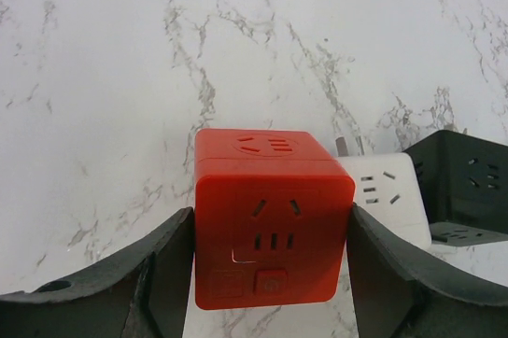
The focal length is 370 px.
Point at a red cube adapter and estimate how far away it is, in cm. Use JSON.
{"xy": [274, 194], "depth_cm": 12.8}
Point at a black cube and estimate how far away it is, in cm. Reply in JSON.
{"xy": [469, 179], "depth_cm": 21.6}
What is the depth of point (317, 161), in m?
0.145
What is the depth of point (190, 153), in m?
0.238
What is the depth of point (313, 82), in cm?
27.8
